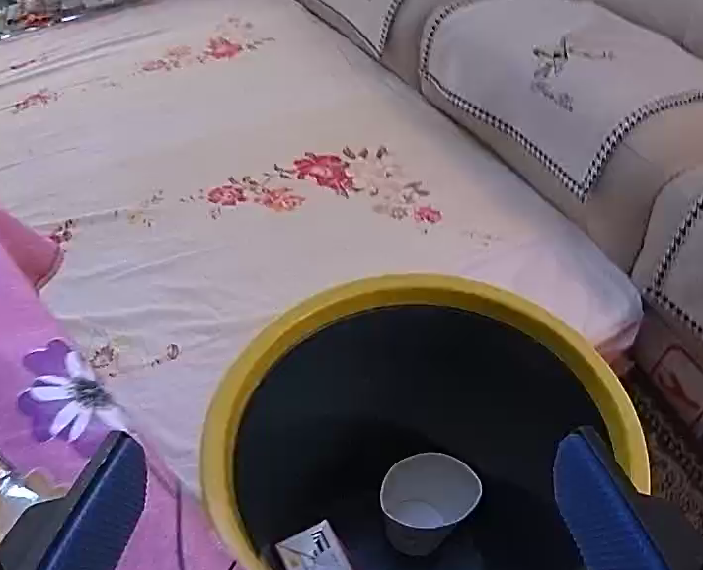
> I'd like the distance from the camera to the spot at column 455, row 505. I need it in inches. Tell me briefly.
The spot at column 455, row 505 sits about 17.2 inches away.
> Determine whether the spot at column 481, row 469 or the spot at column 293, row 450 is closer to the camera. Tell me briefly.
The spot at column 293, row 450 is nearer the lens.
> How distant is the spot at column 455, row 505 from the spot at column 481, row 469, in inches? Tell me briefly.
About 1.3 inches apart.
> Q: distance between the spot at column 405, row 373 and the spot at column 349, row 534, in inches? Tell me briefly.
Roughly 5.8 inches.
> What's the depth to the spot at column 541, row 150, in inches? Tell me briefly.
Roughly 43.6 inches.
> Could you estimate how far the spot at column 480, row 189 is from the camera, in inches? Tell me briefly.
It's about 48.1 inches away.
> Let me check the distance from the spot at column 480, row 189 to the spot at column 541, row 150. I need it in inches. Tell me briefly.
Close to 6.5 inches.
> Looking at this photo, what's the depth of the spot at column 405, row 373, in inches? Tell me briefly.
Looks like 15.6 inches.
